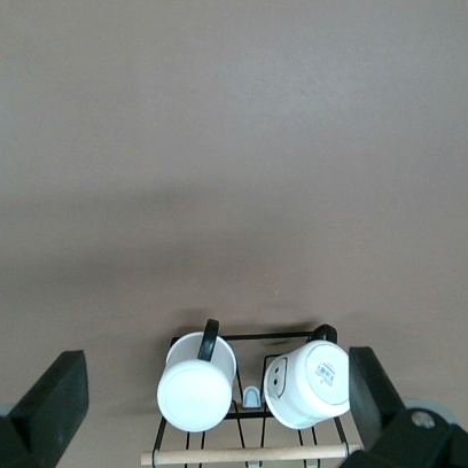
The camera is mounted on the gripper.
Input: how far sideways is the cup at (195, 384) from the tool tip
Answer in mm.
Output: Left 48 millimetres.
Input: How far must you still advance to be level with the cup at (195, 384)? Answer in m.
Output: About 0.335 metres.
